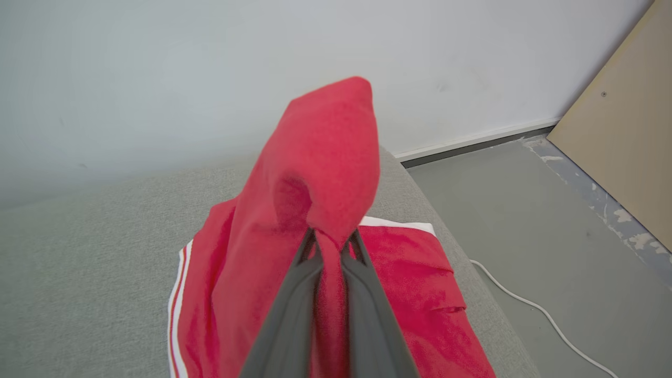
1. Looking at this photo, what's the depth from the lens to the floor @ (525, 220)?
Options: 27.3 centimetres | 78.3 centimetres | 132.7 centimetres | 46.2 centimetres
78.3 centimetres
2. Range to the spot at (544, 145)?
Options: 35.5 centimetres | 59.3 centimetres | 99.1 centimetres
99.1 centimetres
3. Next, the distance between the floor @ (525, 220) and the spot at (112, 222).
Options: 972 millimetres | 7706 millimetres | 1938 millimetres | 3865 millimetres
972 millimetres
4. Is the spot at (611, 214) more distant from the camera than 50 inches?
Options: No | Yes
No
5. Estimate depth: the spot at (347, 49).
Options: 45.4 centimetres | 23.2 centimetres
45.4 centimetres
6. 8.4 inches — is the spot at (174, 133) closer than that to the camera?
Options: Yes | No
No
